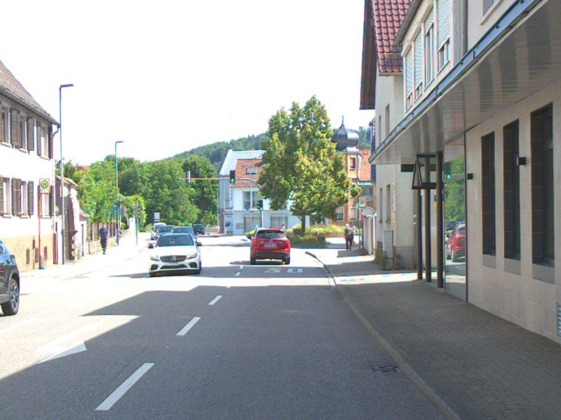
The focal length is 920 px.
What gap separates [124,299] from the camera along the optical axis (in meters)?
21.9

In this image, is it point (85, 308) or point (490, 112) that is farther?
point (85, 308)

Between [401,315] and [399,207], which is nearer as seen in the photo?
[401,315]

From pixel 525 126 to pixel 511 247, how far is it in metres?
2.51

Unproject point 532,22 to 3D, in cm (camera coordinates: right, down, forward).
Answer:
(211, -150, 775)

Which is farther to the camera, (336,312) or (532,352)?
(336,312)

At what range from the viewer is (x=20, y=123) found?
36.9m

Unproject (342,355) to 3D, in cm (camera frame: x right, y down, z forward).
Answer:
(79, 177, 1175)

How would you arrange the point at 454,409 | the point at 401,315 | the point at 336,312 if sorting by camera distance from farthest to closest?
the point at 336,312, the point at 401,315, the point at 454,409

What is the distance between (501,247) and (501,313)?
3.39 feet

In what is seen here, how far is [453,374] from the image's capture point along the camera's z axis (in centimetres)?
938

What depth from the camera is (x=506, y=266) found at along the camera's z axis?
48.0ft

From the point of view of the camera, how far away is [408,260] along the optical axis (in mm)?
33266

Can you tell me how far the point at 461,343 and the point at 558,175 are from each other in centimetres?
234

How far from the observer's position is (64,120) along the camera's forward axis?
147 ft

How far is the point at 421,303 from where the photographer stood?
17956 mm

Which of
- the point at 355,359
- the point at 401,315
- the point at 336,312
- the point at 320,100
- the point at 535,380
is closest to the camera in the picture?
the point at 535,380

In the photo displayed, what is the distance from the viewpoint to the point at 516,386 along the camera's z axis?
8.49 m

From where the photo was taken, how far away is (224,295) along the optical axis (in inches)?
900

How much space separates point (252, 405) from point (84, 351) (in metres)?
4.41

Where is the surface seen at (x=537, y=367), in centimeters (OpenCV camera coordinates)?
(264, 154, 940)

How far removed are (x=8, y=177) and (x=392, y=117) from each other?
1448cm

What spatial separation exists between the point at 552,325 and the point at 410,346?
6.15 feet
